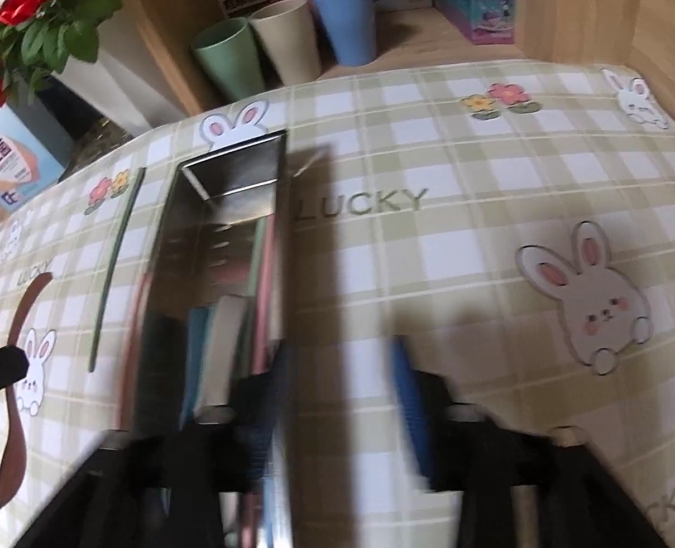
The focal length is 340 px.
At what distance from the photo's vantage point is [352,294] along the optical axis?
20.2cm

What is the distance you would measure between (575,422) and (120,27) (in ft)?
1.629

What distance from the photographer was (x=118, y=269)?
26.4 cm

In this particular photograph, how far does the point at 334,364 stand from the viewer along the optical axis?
0.183 meters

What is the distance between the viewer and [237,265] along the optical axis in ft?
0.762

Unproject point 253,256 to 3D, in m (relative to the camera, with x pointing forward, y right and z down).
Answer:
(0.232, -0.057, -0.012)

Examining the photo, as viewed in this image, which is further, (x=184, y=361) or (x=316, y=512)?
(x=184, y=361)

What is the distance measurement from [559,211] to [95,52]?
1.320 feet

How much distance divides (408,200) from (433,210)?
0.019m

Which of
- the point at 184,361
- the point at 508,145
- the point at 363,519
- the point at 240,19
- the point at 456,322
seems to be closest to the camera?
the point at 363,519

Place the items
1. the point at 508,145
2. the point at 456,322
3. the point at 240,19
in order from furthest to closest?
the point at 240,19 > the point at 508,145 > the point at 456,322

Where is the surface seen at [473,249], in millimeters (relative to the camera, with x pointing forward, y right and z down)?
(198, 83, -15)

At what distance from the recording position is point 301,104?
0.309 meters

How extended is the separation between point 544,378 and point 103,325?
0.316 meters

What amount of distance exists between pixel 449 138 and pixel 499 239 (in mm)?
102

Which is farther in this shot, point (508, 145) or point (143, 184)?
point (143, 184)

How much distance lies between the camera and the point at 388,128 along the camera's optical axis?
269 mm

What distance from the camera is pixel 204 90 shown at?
1.105 feet

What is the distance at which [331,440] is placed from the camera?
6.40 inches

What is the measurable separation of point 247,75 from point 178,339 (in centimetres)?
30.9

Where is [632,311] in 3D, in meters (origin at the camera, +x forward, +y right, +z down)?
(0.153, 0.180, 0.024)

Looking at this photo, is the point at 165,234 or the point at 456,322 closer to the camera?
the point at 456,322

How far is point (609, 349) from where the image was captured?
0.148m
